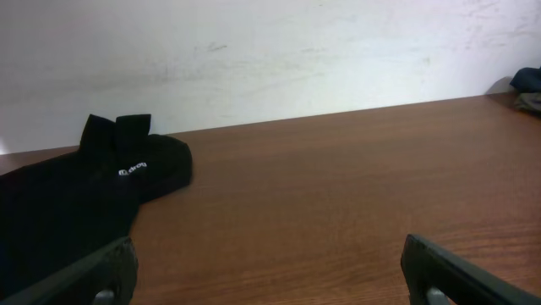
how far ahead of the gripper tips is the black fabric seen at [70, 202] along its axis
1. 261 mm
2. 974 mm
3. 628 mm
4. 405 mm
1. 261 mm
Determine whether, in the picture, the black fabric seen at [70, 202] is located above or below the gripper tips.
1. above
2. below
1. above
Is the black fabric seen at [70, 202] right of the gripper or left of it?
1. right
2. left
2. left
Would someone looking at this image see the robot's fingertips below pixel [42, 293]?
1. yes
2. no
2. no
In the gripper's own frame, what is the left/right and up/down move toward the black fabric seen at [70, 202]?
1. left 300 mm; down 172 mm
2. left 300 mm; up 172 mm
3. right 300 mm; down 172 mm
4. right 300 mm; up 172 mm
1. left 300 mm; down 172 mm
